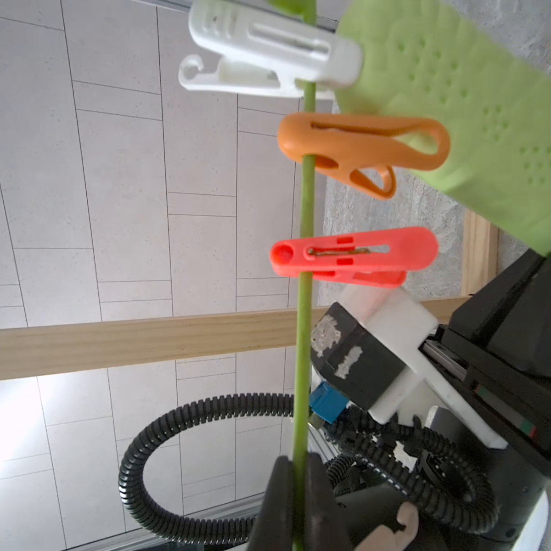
Ignoring sideways offset, the white clothespin @ 278,52 is ahead of the fingertips along the gripper's axis by 6 cm.
To line the gripper up with the white clothespin @ 278,52, it should move 1 cm to the left and 11 cm up.
